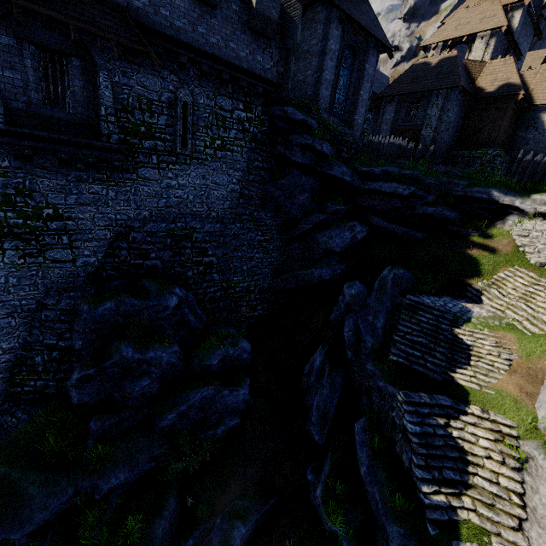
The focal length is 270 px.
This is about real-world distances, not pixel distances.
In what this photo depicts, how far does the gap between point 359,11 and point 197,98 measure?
40.4 feet

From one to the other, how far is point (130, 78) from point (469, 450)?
737 inches

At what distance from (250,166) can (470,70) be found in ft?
70.8

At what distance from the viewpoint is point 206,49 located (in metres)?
11.7

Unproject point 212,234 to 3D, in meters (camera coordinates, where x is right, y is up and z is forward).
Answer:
(-3.26, 2.10, 14.78)

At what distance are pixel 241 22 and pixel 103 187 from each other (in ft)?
31.3

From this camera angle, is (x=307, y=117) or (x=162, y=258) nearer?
(x=162, y=258)

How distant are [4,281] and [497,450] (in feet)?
62.3

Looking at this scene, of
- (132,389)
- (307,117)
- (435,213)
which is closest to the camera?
(132,389)

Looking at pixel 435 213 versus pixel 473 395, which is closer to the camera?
pixel 473 395

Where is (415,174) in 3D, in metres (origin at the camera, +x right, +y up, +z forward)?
(8.96, 6.21, 17.22)

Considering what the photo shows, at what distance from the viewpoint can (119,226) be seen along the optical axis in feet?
40.2

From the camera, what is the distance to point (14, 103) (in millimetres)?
9336

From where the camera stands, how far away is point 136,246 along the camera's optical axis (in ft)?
41.8

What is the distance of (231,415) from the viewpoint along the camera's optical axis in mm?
12664

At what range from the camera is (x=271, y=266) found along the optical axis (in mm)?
17828

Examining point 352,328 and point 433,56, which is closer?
point 352,328

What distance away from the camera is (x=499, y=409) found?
10273 mm

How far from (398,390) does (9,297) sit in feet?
51.6

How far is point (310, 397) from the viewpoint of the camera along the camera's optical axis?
14.3m

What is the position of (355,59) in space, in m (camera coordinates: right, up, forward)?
(5.29, 13.72, 17.53)

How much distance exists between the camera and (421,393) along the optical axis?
1077 centimetres

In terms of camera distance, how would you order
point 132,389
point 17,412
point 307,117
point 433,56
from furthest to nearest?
point 433,56 > point 307,117 > point 17,412 > point 132,389
